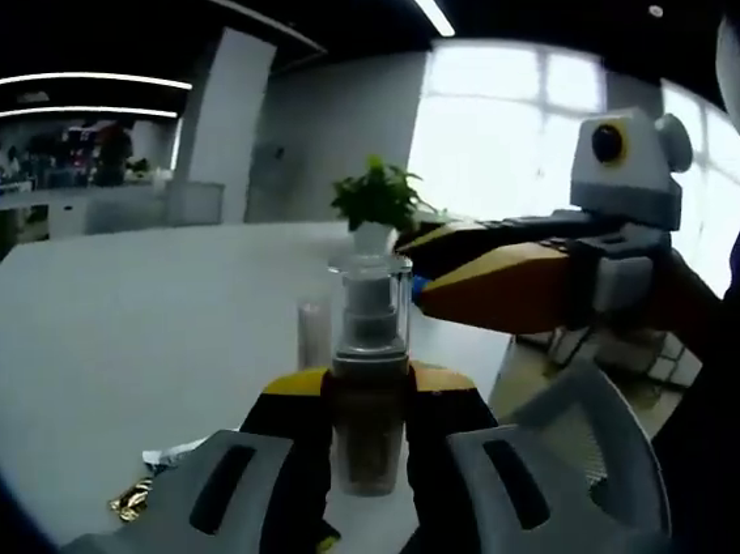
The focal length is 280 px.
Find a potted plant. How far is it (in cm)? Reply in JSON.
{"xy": [378, 201], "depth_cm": 97.5}
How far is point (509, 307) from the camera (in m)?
0.073
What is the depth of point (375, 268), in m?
0.086
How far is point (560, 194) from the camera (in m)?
1.738
